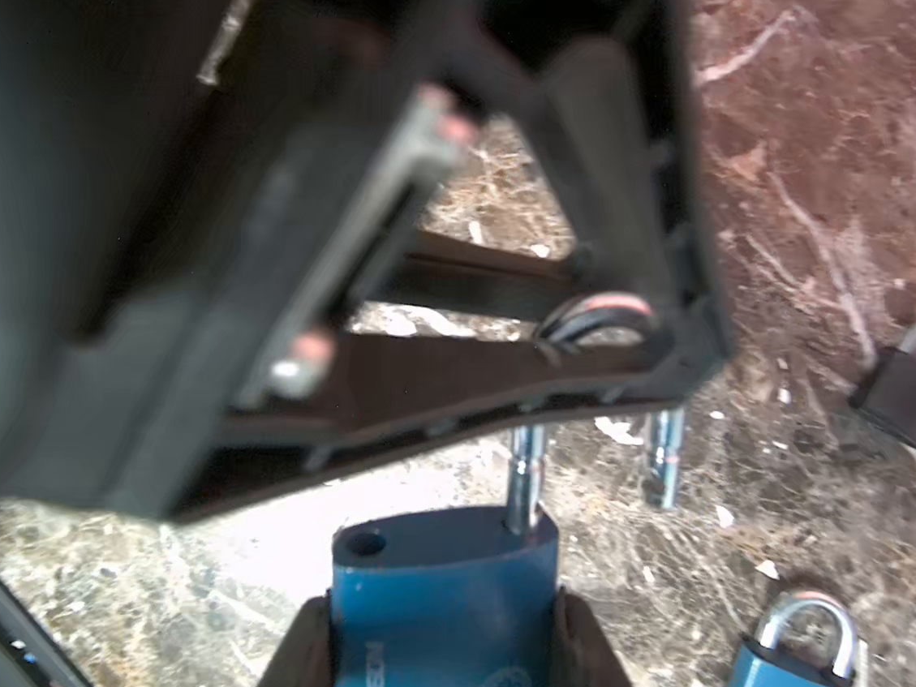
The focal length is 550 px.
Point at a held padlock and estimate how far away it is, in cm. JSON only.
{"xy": [439, 652], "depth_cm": 7.9}
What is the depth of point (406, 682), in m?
0.079
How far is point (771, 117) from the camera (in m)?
0.231
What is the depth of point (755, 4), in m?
0.231
